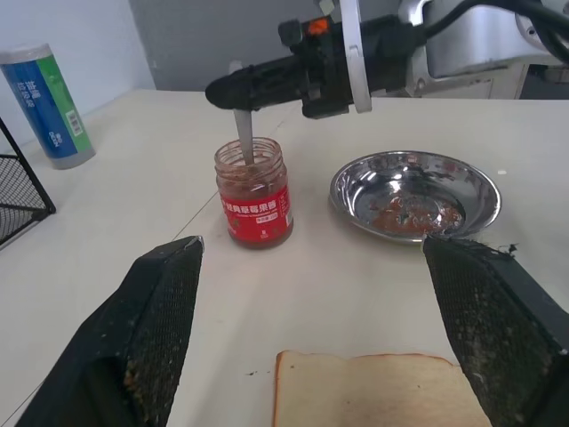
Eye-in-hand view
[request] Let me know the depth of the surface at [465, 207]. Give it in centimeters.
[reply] 31.1
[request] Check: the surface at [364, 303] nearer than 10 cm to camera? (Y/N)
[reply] N
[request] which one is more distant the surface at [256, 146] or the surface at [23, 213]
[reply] surface at [23, 213]
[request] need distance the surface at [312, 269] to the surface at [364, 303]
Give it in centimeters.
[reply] 5.3
